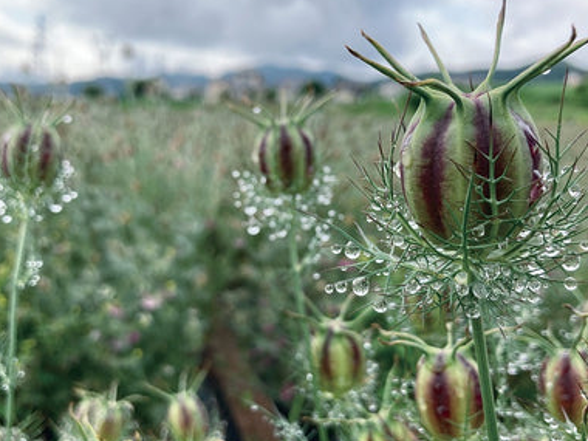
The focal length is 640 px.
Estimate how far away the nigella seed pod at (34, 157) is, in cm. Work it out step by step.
Opposite edges: (29, 122), (30, 191)
Real span ~ 2.5 cm
Apparent span = sqrt((30 - 29)**2 + (191 - 122)**2) = 69 px
Depth = focal length * real span / apparent span = 640 * 2.5 / 69 = 23.2 cm
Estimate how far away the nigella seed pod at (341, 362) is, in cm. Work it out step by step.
Opposite edges: (333, 320), (333, 393)
Real span ~ 2.4 cm
Apparent span = 393 - 320 = 73 px
Depth = focal length * real span / apparent span = 640 * 2.4 / 73 = 21.0 cm
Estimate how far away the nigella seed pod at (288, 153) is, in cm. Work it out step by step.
Opposite edges: (287, 122), (287, 193)
Real span ~ 2.7 cm
Apparent span = 193 - 122 = 71 px
Depth = focal length * real span / apparent span = 640 * 2.7 / 71 = 24.3 cm
